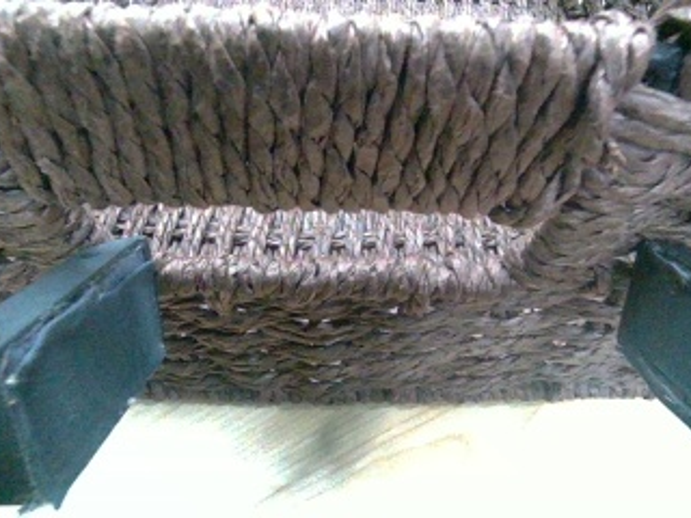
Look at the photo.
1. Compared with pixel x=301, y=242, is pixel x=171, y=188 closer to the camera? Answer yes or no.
Yes.
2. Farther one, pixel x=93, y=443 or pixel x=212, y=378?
Pixel x=212, y=378.
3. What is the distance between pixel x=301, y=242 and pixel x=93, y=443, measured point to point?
About 12.3 centimeters.
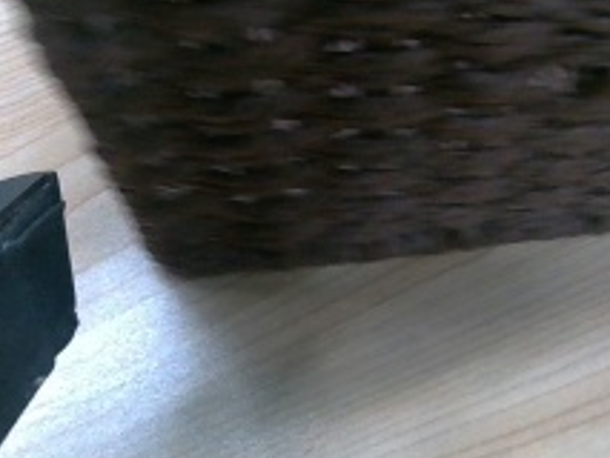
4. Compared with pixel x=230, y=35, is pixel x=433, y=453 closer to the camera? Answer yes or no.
No.
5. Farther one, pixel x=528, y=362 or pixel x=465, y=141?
Pixel x=528, y=362.
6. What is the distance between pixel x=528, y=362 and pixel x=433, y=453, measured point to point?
About 3.3 centimeters.
